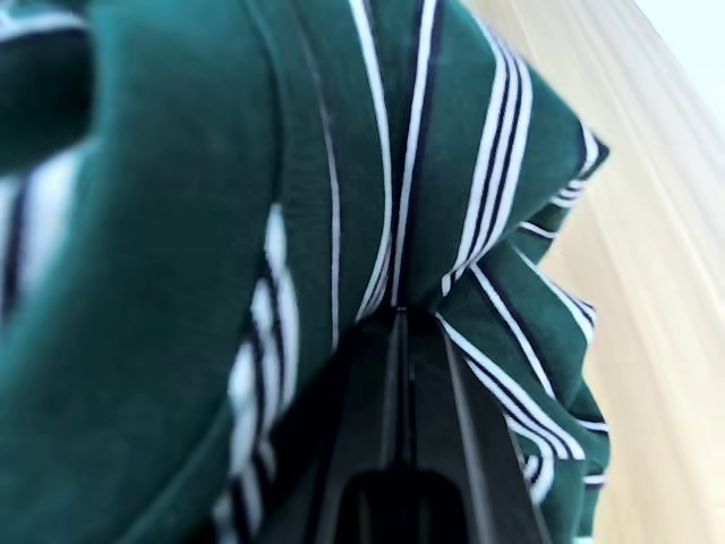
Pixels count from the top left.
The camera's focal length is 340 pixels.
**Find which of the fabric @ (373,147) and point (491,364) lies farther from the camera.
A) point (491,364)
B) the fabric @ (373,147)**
A

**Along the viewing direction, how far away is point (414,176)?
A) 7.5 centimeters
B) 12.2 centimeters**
A

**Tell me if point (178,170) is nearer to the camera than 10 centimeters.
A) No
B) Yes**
B

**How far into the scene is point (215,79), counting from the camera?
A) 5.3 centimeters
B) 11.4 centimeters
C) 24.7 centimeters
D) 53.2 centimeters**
A

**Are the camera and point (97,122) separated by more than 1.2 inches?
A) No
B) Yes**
B

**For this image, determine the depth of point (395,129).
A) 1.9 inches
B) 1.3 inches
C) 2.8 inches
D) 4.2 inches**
C

